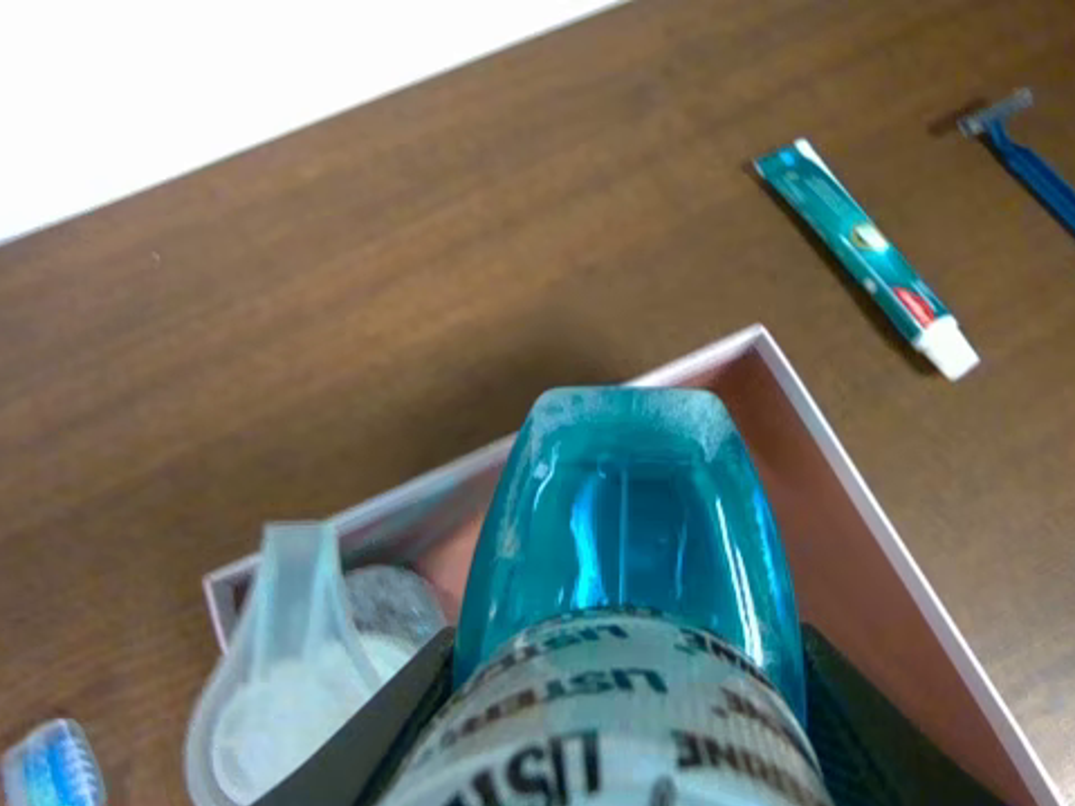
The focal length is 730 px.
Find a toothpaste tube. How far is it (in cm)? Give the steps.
Position in the image: (795, 169)
Opposite edges: (777, 151), (971, 369)
Span in the image = sqrt((971 - 777)^2 + (369 - 151)^2) = 292 px
True span ≈ 14.8 cm
Distance from the camera = focal length * true span / span in the image = 730 * 14.8 / 292 = 37.0 cm
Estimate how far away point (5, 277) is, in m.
0.348
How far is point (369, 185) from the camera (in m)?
0.374
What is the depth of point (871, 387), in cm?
34.4
